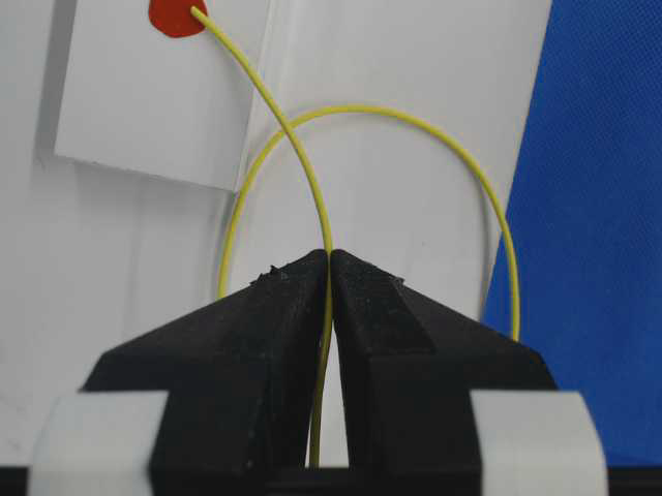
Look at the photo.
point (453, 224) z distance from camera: 8.8 inches
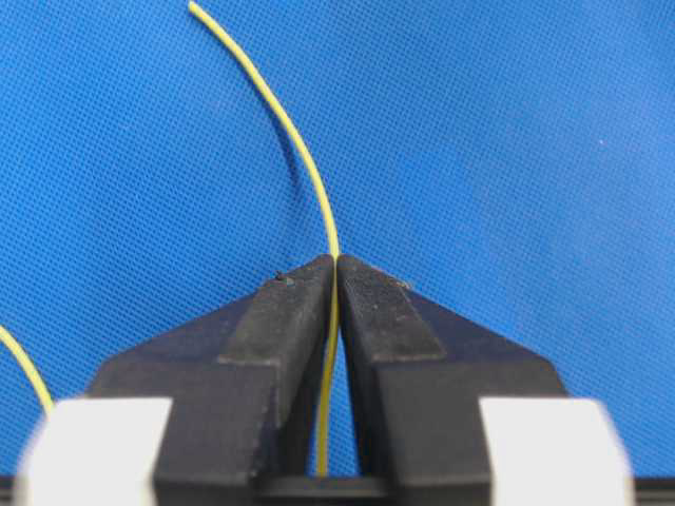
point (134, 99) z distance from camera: 7.1 inches
